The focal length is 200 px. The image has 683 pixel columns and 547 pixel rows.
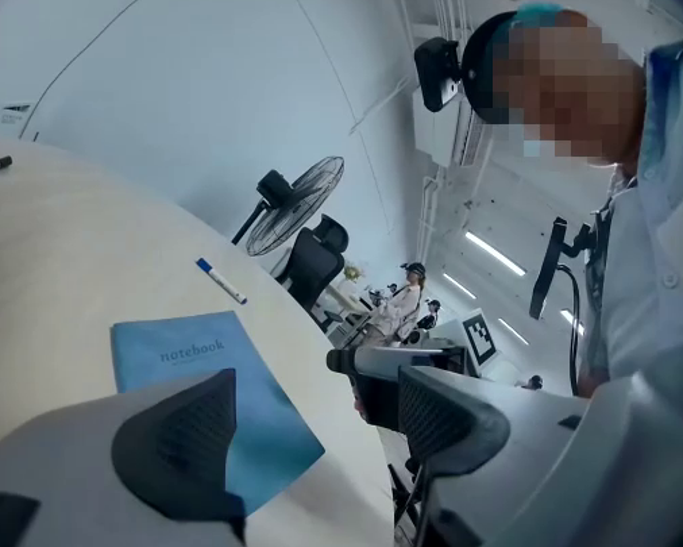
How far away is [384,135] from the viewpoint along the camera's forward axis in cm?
213.2

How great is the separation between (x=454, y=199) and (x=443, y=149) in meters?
1.811

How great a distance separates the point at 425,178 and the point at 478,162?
2.714 ft

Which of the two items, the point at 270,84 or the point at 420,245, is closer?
the point at 270,84

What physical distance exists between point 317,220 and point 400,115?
1.649 metres

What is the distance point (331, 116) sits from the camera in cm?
151.8

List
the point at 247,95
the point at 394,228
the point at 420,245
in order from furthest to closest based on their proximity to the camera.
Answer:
1. the point at 420,245
2. the point at 394,228
3. the point at 247,95

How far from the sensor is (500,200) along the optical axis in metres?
2.921

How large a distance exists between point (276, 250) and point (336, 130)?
1.343 meters

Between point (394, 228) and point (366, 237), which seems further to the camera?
point (394, 228)

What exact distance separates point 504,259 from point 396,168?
262.4cm

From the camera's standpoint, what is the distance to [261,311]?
0.461 meters

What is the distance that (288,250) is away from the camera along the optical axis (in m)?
2.211

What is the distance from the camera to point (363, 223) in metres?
3.134

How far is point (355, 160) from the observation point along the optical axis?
209.1 centimetres

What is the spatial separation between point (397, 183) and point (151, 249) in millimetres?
3357

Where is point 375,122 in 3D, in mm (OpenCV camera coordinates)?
(405, -1628, 1903)

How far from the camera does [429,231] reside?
168.44 inches

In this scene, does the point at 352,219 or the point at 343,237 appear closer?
the point at 343,237

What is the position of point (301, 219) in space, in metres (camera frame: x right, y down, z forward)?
(-0.177, -0.245, 0.887)

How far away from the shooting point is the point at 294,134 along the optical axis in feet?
4.611

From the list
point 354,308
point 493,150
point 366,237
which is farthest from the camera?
point 366,237

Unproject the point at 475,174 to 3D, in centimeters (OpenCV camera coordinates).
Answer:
(215.7, -153.6, 278.2)
